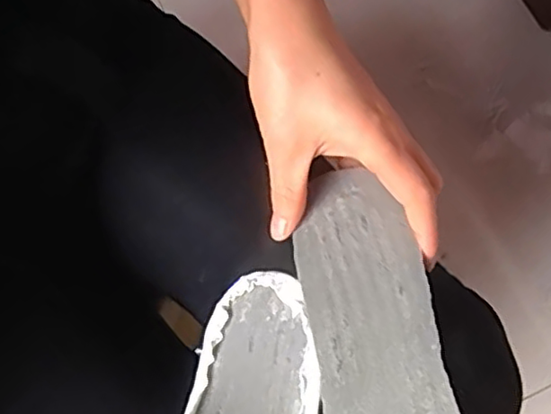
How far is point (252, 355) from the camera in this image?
341 mm

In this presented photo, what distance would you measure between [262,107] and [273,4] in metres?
0.05

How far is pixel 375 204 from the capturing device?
340 mm

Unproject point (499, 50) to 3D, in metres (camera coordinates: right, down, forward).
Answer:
(0.337, -0.233, 0.956)

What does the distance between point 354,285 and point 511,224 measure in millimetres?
586

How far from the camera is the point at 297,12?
0.31 meters

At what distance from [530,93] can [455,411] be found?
68.8cm

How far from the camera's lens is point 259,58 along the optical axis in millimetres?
317

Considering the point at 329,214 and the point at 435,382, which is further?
the point at 329,214

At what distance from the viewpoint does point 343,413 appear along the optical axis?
11.75 inches

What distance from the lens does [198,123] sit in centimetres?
43.3

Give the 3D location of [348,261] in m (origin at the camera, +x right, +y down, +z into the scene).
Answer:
(0.038, 0.028, 0.330)

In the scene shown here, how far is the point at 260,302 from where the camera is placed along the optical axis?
34.0cm

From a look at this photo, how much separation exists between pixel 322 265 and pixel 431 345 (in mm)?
67

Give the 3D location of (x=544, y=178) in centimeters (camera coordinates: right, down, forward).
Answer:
(34.4, -3.6, 80.4)

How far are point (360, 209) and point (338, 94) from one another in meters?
0.07

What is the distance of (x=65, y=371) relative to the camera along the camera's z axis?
34.8 cm

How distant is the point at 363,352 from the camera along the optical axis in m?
0.31

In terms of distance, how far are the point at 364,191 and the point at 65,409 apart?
7.67 inches
